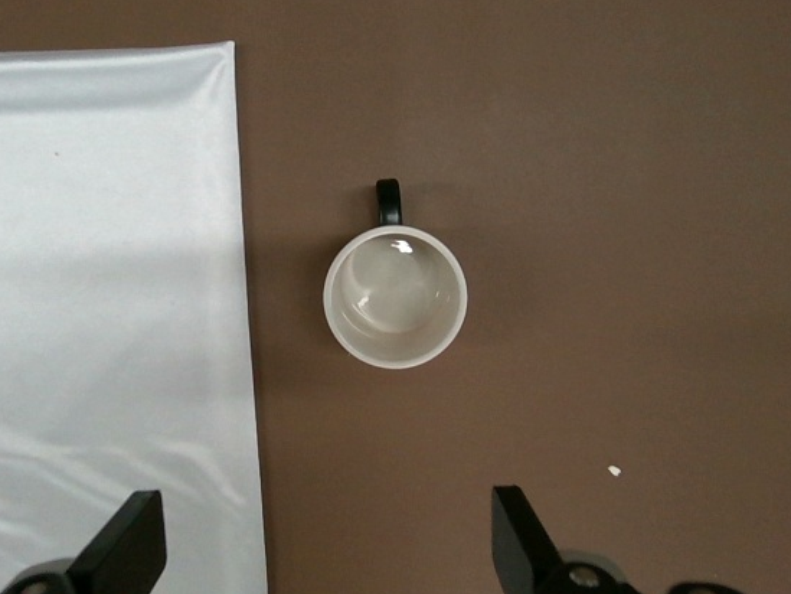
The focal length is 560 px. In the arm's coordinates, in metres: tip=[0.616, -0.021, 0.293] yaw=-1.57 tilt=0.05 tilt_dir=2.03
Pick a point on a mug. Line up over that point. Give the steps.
Mug: at (396, 299)
Where the gripper would land: (367, 316)
Offset right in the image: about 0.024 m
Offset up in the image: about 0.014 m
Image right, in the arm's axes = (cos(yaw), sin(yaw)) = (cos(-1.57), sin(-1.57)) = (0.001, -1.000)
Image up, in the arm's axes = (-sin(yaw), cos(yaw)) = (1.000, 0.001)
Move = offset right * image right + offset up * image up = 0.024 * (0.001, -1.000) + 0.014 * (1.000, 0.001) = (0.014, -0.024) m
New position = tip + move = (0.616, -0.021) + (0.014, -0.024) = (0.630, -0.045) m
Length of the move = sqrt(0.014^2 + (-0.024)^2) = 0.028 m
Lined up to begin with (within 0.02 m)? 0.028 >= 0.02, so no
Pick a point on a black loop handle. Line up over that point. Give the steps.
Black loop handle: at (386, 189)
Where the gripper would land: (367, 316)
Offset right in the image: about 0.017 m
Offset up in the image: about 0.100 m
Image right, in the arm's axes = (cos(yaw), sin(yaw)) = (cos(-1.57), sin(-1.57)) = (0.001, -1.000)
Image up, in the arm's axes = (-sin(yaw), cos(yaw)) = (1.000, 0.001)
Move = offset right * image right + offset up * image up = 0.017 * (0.001, -1.000) + 0.100 * (1.000, 0.001) = (0.100, -0.017) m
New position = tip + move = (0.616, -0.021) + (0.100, -0.017) = (0.716, -0.038) m
Length of the move = sqrt(0.100^2 + (-0.017)^2) = 0.101 m
Lined up to begin with (within 0.02 m)? 0.101 >= 0.02, so no
